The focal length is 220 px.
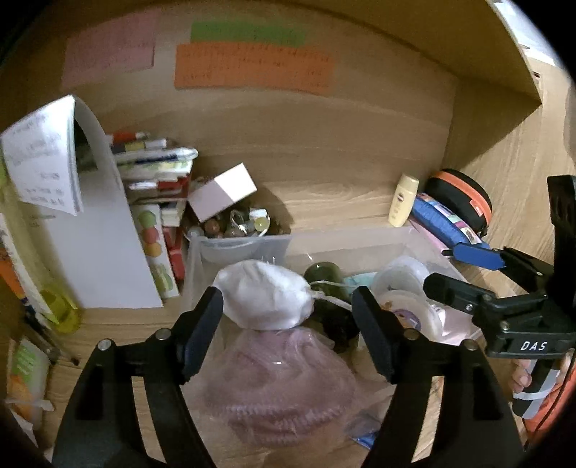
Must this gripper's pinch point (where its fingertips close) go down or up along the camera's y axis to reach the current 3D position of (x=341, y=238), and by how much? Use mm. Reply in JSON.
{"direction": "up", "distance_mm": 29}

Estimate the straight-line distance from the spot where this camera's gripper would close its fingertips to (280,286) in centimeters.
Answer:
1.8

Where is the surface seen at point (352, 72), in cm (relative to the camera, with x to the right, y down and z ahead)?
(9.4, -23.3, 25.2)

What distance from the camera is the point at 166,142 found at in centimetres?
19.2

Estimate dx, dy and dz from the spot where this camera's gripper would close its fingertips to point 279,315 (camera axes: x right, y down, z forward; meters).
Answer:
(-0.006, 0.022, 0.014)

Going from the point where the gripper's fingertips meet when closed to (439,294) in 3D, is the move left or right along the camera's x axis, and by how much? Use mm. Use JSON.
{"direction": "right", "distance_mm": 100}

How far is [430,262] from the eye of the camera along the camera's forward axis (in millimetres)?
220

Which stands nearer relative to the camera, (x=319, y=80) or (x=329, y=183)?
(x=319, y=80)

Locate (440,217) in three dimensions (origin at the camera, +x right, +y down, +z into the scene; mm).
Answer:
(266, -27, 321)

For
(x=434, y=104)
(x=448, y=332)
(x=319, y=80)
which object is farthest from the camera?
(x=434, y=104)

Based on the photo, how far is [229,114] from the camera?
0.24m

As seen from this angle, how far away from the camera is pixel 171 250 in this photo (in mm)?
201

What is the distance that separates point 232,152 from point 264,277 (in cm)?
19.3

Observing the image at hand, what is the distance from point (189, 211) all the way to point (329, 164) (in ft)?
0.71

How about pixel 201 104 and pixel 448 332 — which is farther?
pixel 201 104

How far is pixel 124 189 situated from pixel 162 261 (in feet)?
0.28

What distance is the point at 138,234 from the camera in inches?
6.19

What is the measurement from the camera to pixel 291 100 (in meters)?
0.26

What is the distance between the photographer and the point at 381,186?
386 mm

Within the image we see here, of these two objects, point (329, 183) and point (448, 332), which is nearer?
point (448, 332)

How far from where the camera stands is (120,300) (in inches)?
7.16

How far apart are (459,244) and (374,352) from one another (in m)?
0.17

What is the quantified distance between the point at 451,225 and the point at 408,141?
17.5 cm

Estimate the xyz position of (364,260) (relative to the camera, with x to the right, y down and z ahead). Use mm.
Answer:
(101, 38, 282)

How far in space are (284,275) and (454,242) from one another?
30.5cm

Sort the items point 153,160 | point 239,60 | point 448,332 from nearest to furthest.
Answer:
1. point 448,332
2. point 153,160
3. point 239,60

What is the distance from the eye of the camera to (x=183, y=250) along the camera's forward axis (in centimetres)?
21.6
